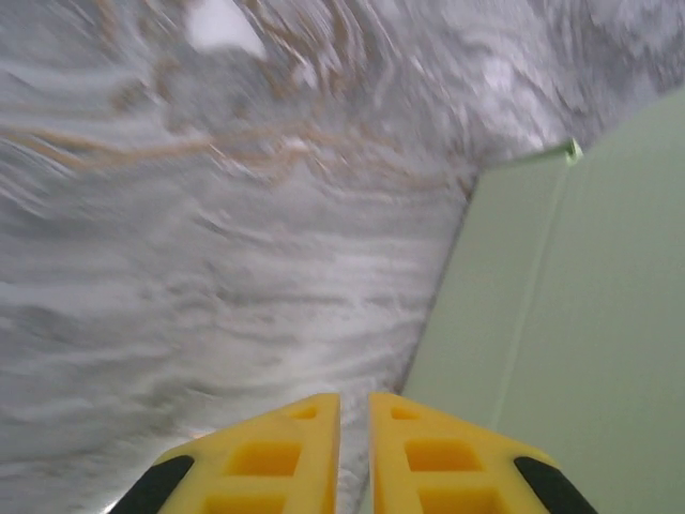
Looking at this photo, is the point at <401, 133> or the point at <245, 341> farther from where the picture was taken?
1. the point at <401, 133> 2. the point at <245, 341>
1. the point at <401, 133>
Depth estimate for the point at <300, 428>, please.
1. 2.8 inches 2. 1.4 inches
1. 2.8 inches
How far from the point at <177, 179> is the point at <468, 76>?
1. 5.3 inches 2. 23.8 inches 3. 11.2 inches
1. 5.3 inches
